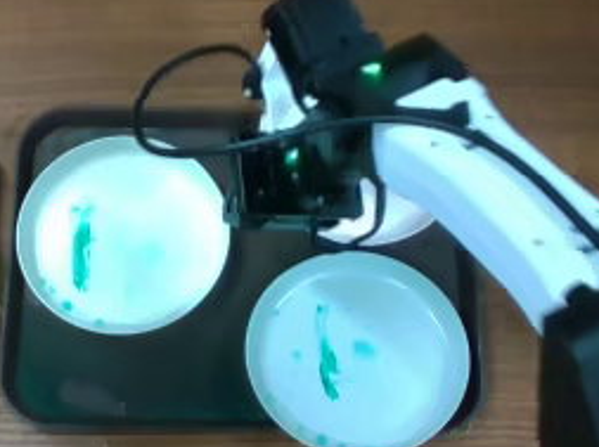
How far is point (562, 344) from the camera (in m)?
0.470
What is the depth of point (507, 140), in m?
0.570
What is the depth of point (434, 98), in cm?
60.5
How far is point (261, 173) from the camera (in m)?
0.789
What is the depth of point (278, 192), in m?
0.790
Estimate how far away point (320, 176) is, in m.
0.745
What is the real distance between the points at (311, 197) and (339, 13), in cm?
13.7
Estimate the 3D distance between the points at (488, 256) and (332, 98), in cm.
14.5
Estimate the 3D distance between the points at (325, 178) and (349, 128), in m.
0.108
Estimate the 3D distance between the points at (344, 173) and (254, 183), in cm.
7.8
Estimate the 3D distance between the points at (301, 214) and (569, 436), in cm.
32.8
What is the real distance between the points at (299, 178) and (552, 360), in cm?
31.0
